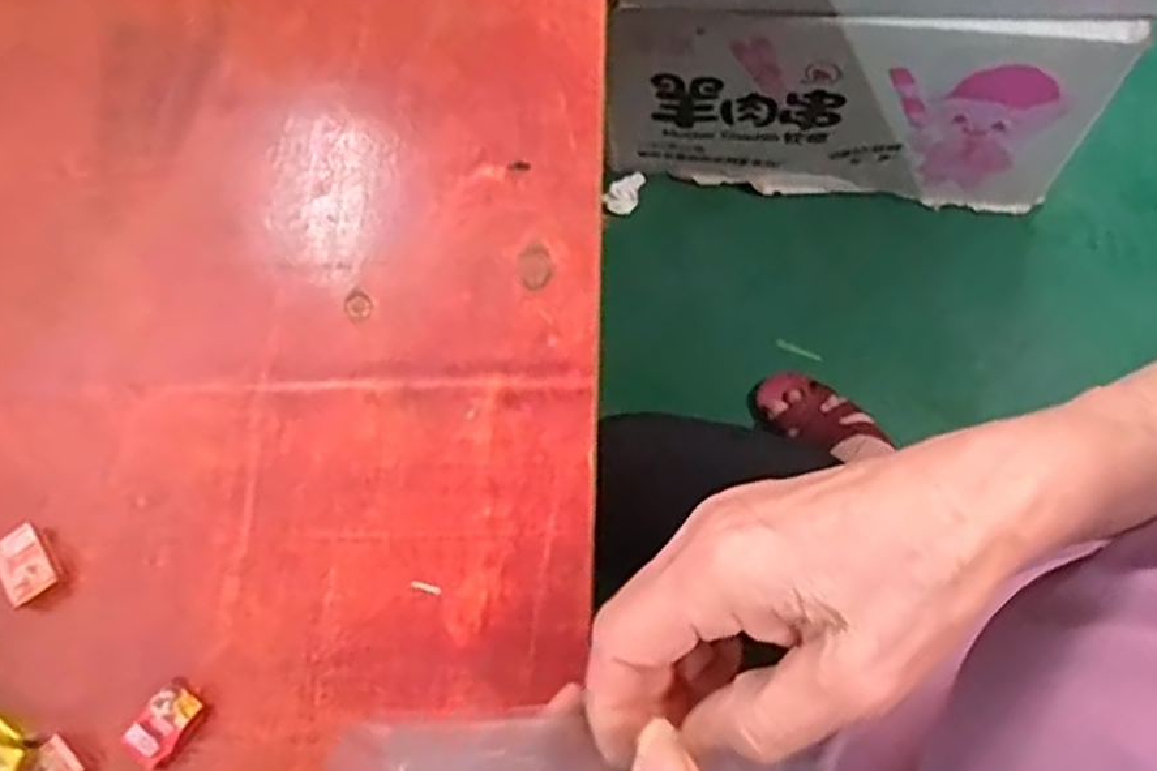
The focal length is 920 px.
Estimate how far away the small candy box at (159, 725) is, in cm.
31.0
